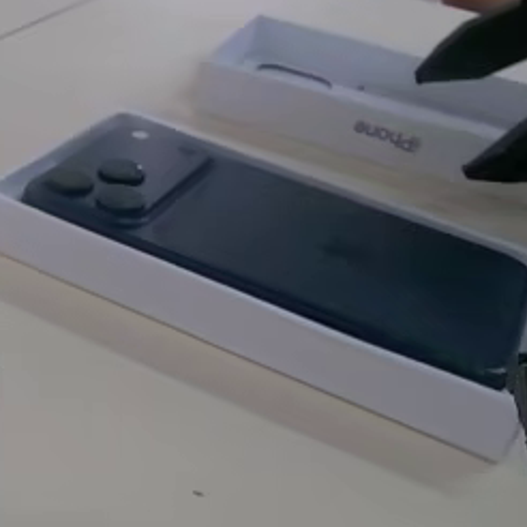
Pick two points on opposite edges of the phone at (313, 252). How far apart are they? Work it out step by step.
Physical size ≈ 15.0 cm
Endpoints: (63, 160), (523, 330)
Apparent size = √((523 − 63)² + (330 − 160)²) = 490 px
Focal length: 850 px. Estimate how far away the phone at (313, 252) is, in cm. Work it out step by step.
Distance = focal length × physical size / apparent size = 850 × 15.0 / 490 = 26.0 cm
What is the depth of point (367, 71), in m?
0.44
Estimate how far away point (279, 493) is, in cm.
20.1
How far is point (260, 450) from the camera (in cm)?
21.2
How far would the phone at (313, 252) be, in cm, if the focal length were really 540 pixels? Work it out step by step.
Distance = focal length × physical size / apparent size = 540 × 15.0 / 490 = 16.5 cm
